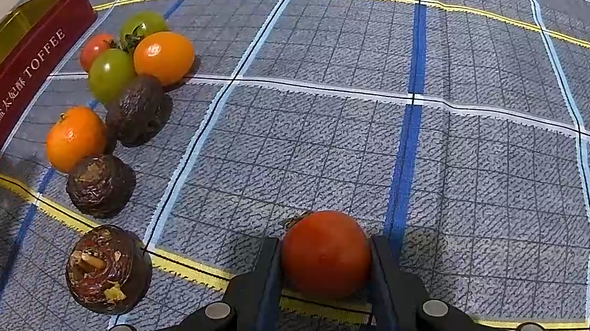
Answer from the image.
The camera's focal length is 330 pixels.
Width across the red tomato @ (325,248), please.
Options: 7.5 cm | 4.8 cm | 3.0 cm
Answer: 3.0 cm
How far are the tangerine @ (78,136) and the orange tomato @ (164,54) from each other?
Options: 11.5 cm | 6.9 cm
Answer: 6.9 cm
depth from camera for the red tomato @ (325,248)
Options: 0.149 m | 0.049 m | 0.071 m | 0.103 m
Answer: 0.103 m
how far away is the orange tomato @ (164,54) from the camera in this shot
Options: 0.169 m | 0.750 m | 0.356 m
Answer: 0.169 m
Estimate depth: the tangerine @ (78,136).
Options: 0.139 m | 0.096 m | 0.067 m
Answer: 0.139 m
